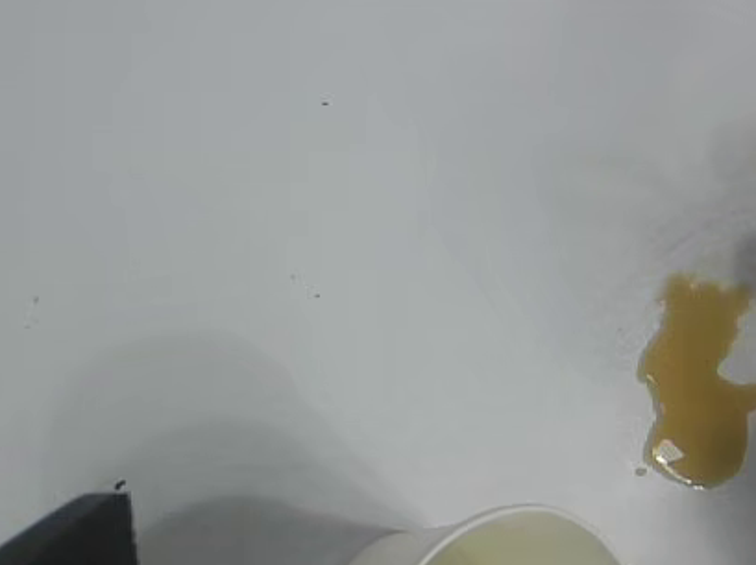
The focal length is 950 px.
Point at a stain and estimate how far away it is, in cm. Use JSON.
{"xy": [695, 445], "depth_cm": 35.7}
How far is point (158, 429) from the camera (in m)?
0.28
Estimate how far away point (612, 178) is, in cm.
35.8
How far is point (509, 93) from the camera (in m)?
0.34
